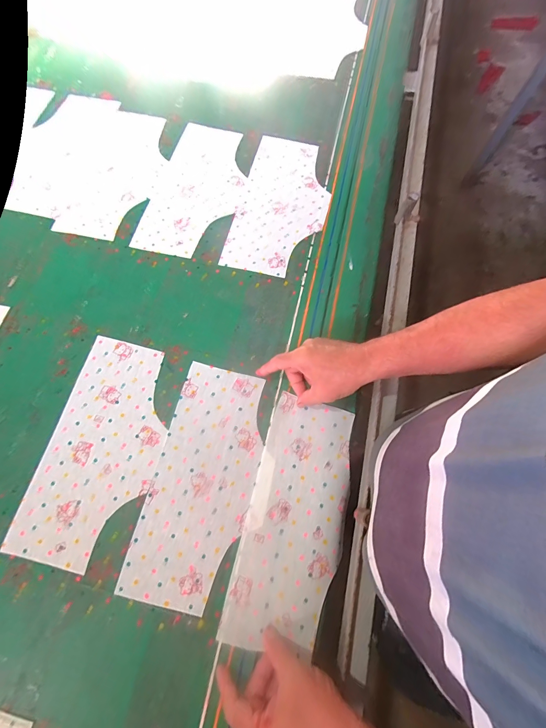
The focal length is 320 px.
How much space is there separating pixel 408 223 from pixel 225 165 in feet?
1.246

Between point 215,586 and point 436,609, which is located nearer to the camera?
point 436,609

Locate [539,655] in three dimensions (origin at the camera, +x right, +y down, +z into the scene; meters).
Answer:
(0.150, 0.164, 0.180)

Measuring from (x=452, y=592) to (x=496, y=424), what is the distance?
132 mm

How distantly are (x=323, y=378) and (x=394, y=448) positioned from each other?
4.86 inches

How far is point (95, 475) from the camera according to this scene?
0.471m

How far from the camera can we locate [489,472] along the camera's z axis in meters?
0.242

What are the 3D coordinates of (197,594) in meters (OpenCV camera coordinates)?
(-0.100, 0.304, 0.423)

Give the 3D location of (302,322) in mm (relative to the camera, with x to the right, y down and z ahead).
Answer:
(49, -70, 539)

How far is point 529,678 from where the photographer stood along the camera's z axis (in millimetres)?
182

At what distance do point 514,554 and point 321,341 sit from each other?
30.4 cm

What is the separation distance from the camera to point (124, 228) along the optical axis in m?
0.618

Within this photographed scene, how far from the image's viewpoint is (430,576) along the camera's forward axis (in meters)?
0.265

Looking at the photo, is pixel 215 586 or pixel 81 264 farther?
pixel 81 264

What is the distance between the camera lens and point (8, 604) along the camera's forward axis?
419 mm

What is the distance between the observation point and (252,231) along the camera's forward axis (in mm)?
607

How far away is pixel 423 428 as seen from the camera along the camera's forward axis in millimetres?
339

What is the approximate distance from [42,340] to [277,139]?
604 mm

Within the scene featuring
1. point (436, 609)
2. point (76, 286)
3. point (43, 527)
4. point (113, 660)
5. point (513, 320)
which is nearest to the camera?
point (436, 609)

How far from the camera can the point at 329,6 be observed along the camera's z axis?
0.924 m

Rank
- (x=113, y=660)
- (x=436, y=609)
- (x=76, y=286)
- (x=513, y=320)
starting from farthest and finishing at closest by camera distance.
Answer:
(x=76, y=286) > (x=113, y=660) > (x=513, y=320) > (x=436, y=609)

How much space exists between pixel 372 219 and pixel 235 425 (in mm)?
463

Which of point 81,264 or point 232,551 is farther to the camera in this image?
point 81,264
